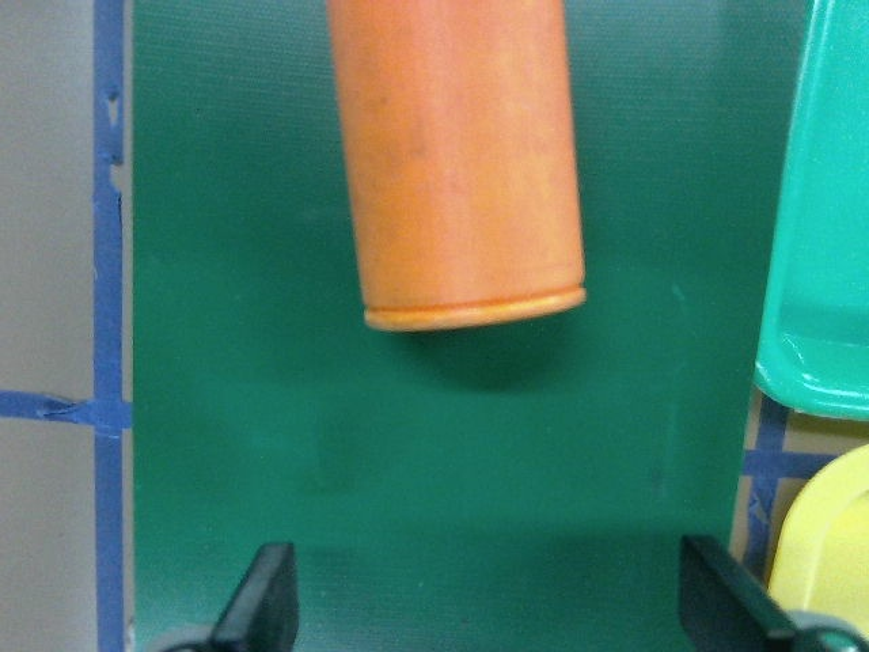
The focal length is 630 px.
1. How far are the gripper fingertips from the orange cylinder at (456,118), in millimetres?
106 mm
